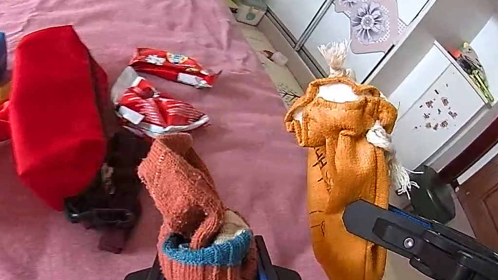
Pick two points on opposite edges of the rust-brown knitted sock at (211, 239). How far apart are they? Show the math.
True size ≈ 2.9 cm
Endpoints: (158, 249), (251, 232)
Size in pixels = √((251 − 158)² + (249 − 232)²) = 95 px
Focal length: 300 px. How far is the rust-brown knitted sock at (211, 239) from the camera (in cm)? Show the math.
Depth = focal length × true size ÷ size in pixels = 300 × 2.9 ÷ 95 = 9.2 cm
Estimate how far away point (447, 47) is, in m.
1.057
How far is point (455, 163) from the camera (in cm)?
174.8
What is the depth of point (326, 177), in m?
0.144
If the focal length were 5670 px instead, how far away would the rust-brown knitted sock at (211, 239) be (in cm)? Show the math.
Depth = focal length × true size ÷ size in pixels = 5670 × 2.9 ÷ 95 = 173.1 cm
